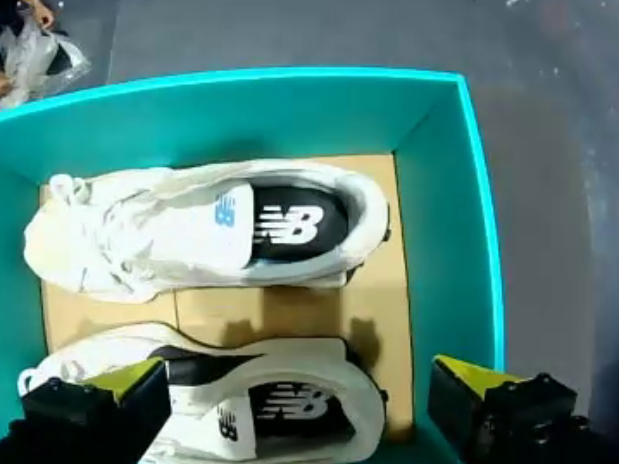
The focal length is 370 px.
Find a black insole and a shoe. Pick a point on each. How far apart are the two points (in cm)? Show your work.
Black insole: at (300, 223), depth ≈ 26.2 cm
Shoe: at (131, 233), depth ≈ 26.4 cm
Difference in the image plane ≈ 13.1 cm
Depth difference = 26.4 − 26.2 = 0.2 cm
Total distance = √(difference in the image plane² + depth difference²) = √(13.1² + 0.2²) = 13.1 cm
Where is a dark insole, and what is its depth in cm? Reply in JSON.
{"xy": [288, 409], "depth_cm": 26.0}
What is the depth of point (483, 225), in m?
0.20
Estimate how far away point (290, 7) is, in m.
1.21
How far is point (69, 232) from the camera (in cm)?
27.5
